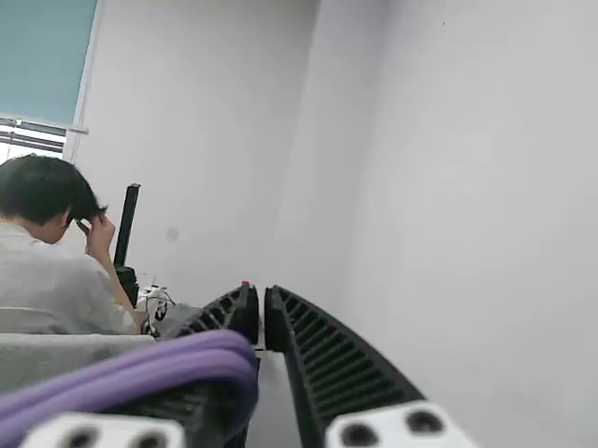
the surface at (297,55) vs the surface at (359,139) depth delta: 0.4 m
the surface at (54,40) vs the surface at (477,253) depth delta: 1.1 m
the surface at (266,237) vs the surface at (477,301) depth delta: 1.1 m
